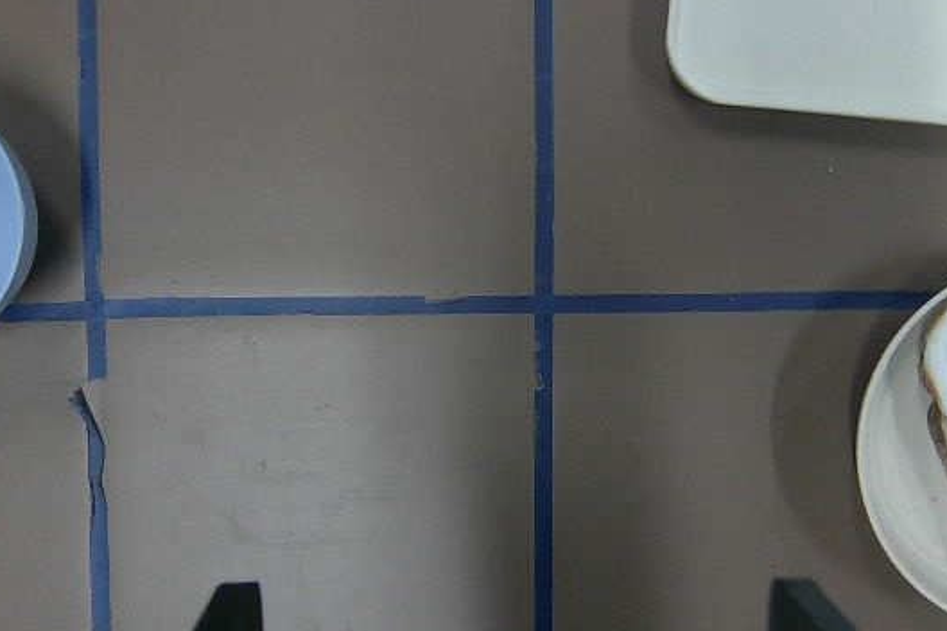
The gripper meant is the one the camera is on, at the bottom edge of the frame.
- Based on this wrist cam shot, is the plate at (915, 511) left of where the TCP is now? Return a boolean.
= false
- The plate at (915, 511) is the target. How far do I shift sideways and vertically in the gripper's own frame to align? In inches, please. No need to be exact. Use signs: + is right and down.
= (9, 3)
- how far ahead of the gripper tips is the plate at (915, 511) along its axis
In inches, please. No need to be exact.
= 11
